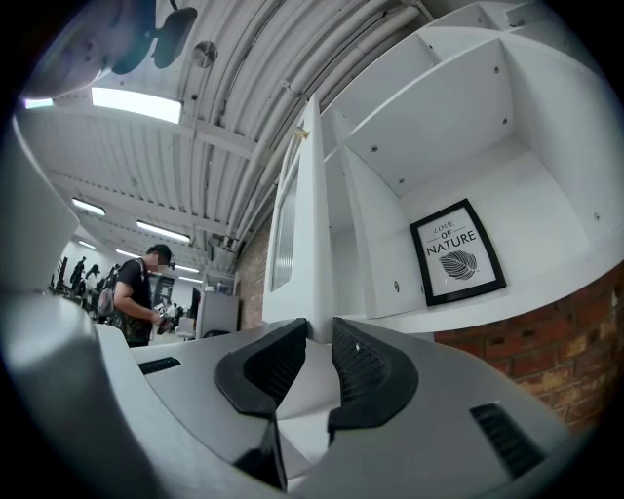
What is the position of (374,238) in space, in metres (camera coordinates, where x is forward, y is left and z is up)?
(0.179, -0.076, 0.011)

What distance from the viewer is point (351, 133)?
9.25 inches

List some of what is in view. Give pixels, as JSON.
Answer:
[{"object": "person", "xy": [136, 291]}, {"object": "ribbed metal ceiling", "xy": [194, 128]}]

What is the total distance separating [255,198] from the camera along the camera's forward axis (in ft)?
5.26

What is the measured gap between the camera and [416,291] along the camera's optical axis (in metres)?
0.22

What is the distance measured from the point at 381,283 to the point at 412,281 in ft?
0.38

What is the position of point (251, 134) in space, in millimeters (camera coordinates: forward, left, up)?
(1250, 680, 1184)

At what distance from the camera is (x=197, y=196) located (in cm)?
192.2

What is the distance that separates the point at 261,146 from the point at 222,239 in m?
2.59

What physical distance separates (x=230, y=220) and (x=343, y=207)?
2.06 meters

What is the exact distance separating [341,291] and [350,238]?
0.600 ft

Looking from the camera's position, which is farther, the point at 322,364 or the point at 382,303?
the point at 322,364

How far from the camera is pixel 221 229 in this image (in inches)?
103.13

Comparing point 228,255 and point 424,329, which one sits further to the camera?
point 228,255

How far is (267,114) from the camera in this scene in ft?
3.54

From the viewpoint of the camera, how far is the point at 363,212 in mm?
184

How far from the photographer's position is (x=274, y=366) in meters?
0.07

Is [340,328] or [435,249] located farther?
[435,249]
